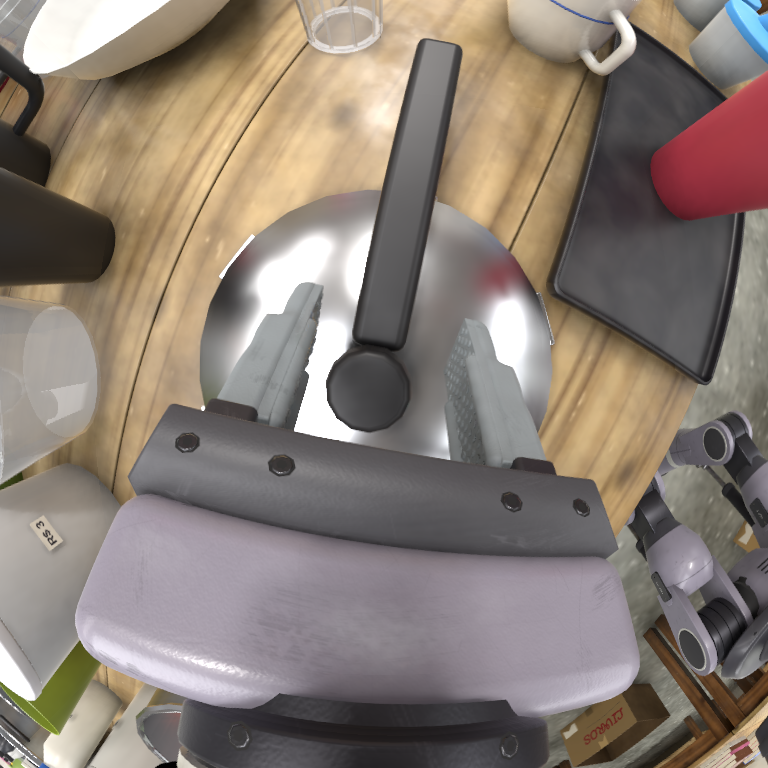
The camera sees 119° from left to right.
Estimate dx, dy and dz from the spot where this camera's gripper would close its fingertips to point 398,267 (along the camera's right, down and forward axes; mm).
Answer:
(6, -34, 21)

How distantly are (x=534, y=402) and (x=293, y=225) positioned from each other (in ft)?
0.619

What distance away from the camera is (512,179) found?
0.212 meters

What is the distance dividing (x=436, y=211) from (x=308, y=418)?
14.7cm

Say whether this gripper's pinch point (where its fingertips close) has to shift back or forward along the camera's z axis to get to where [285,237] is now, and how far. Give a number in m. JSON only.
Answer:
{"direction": "forward", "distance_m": 0.056}

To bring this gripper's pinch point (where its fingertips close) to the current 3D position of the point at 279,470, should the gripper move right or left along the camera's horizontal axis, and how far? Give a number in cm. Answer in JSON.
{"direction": "left", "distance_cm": 1.9}

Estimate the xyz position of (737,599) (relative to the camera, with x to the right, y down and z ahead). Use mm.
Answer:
(605, 369, 345)

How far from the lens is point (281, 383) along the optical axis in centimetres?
9.2

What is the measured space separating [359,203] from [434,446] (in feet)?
0.504

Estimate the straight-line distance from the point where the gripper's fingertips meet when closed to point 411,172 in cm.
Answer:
8.6

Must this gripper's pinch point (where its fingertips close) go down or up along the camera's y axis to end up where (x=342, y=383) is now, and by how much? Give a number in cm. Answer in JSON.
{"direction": "down", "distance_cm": 2.2}

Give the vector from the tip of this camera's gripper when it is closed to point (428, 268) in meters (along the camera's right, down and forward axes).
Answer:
(0.024, -0.043, 0.050)

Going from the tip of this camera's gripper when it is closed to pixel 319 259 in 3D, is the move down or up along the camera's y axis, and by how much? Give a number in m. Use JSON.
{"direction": "up", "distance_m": 0.049}

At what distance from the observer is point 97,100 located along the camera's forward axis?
195mm

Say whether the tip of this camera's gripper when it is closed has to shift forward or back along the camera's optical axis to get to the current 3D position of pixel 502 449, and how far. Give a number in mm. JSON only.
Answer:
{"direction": "back", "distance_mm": 60}

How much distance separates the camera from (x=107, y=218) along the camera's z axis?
0.213 meters

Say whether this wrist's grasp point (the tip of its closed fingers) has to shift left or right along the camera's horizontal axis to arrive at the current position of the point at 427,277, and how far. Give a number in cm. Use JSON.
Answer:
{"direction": "right", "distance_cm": 2.3}

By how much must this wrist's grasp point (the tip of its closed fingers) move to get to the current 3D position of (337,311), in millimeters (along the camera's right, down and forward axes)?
(-27, -17, 48)

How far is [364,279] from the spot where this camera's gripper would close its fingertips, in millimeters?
40

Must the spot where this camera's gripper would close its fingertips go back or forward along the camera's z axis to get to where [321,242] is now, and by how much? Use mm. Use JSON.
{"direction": "forward", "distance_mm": 51}
